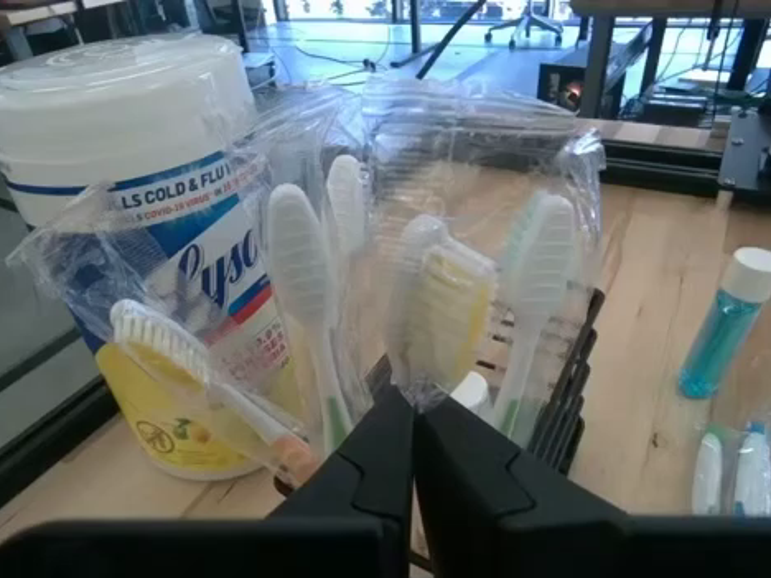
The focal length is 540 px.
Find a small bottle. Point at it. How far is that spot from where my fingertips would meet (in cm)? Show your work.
Where the fingertips would meet: pixel (415, 395), depth: about 11.0 cm
Small bottle: pixel (748, 280), depth: about 26.7 cm
Ahead = object depth - fingertip depth = 26.7 - 11.0 = 15.7 cm
Right of the fingertips: about 18.3 cm
Down from the fingertips: about -3.0 cm
Total distance = sqrt(ahead^2 + right^2 + down^2) = sqrt(15.7^2 + 18.3^2 + (-3.0)^2) = 24.3 cm
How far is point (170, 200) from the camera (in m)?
0.201
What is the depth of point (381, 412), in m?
0.089
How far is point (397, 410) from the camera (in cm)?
9.0
